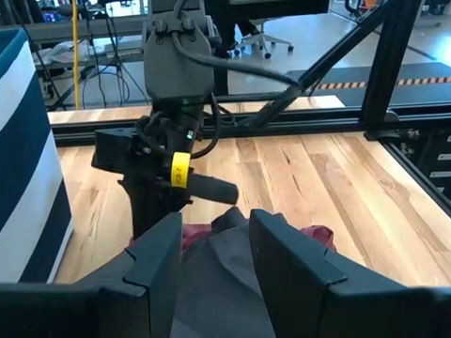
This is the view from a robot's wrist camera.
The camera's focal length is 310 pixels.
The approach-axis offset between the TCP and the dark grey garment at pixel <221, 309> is 0.10 meters.
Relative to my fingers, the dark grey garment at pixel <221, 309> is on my right.
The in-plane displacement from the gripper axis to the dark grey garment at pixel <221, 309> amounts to 0.01 meters to the right and 0.13 meters down.
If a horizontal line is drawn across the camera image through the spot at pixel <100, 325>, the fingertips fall above it.
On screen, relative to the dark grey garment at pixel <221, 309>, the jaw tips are higher.
